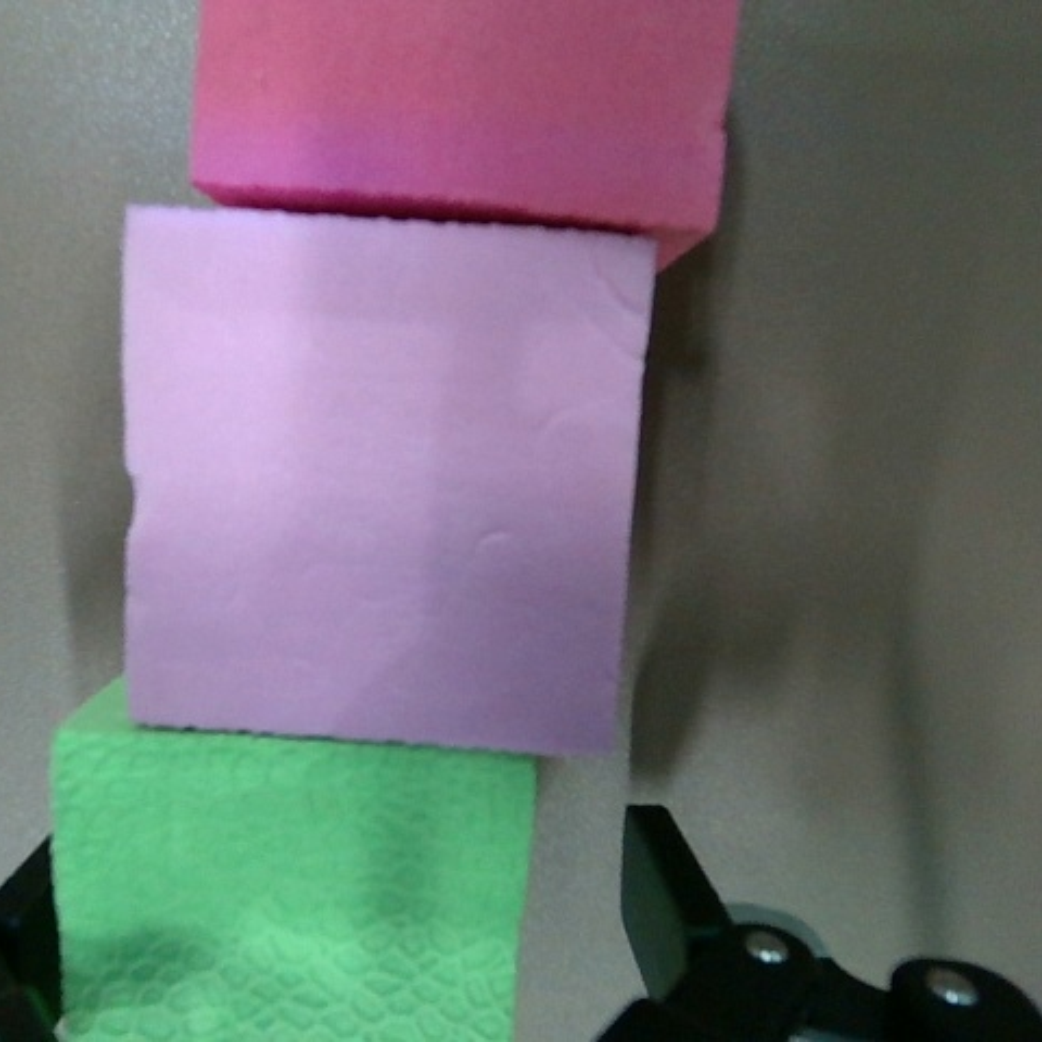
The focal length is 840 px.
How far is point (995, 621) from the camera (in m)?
0.160
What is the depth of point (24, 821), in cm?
16.5
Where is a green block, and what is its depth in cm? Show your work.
Pixel: (296, 891)
Opposite edges: (53, 859), (528, 859)
Size in pixels = 528 − 53 = 475 px
Actual size ≈ 5.9 cm
Distance = focal length × actual size ÷ size in pixels = 840 × 5.9 ÷ 475 = 10.4 cm
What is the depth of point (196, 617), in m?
0.101
